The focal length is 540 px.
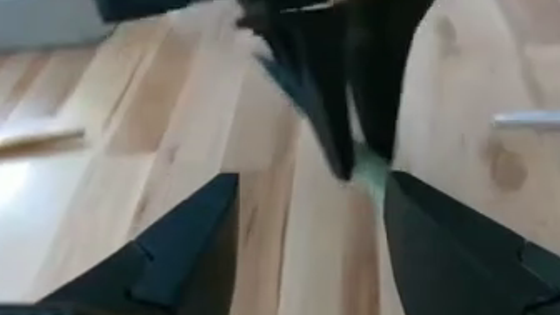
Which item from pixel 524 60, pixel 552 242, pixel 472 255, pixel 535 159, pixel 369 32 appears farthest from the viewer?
pixel 524 60

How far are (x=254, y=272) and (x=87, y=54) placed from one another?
0.272 meters

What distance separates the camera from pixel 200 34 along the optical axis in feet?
1.399

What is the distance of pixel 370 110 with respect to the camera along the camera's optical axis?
218 mm

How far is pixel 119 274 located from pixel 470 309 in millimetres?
45

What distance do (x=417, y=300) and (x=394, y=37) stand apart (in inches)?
5.27

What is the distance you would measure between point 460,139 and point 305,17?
0.141 metres

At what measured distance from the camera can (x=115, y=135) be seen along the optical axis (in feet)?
1.162

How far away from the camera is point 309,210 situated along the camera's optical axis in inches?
10.96

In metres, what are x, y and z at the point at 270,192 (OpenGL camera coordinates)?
(-0.005, -0.018, -0.292)

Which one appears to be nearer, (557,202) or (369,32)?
(369,32)

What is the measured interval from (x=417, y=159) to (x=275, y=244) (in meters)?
0.088

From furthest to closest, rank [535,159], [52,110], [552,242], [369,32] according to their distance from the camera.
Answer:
[52,110] > [535,159] > [552,242] > [369,32]

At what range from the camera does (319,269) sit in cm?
25.4

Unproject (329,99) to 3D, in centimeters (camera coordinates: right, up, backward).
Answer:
(1.9, 2.2, -20.5)

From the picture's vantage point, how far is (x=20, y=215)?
31.7 cm

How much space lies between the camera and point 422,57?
0.349 m

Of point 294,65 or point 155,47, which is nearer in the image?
point 294,65

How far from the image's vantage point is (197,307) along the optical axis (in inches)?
2.70

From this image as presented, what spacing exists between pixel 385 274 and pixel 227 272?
169 millimetres

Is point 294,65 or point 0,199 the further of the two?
point 0,199

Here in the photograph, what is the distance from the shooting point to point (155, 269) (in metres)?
0.067

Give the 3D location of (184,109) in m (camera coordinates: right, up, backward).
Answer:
(-0.064, 0.033, -0.359)
